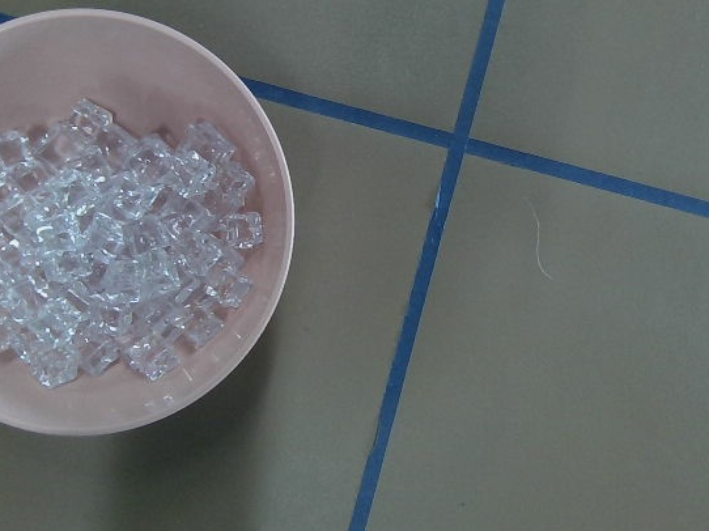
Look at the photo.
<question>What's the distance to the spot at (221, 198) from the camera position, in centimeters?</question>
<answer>34.8 centimeters</answer>
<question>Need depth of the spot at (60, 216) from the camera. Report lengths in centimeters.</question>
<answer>32.1 centimeters</answer>
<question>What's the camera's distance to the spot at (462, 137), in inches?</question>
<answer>15.2 inches</answer>
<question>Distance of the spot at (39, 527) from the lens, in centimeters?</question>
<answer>37.5 centimeters</answer>
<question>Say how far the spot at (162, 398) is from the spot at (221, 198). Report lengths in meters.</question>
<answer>0.116 meters</answer>
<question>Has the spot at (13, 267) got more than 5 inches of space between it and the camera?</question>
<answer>yes</answer>
